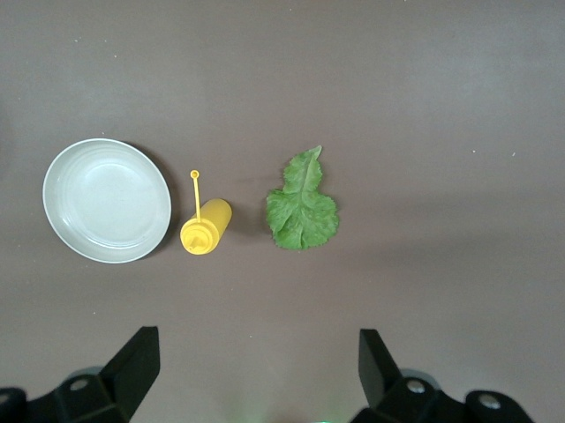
**Let me check the distance from the surface at column 494, row 42 to the surface at column 75, row 390. Report lengths in centimetres. Number only.**
62.8

**Work out which of the surface at column 75, row 390 and the surface at column 264, row 393 is closer to the camera.**
surface at column 75, row 390

**camera to the surface at column 403, row 69 distance pls
Report lengths in centimetres. Number only.**
51.0

